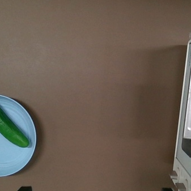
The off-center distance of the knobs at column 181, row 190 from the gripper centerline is 14.4 cm to the right.
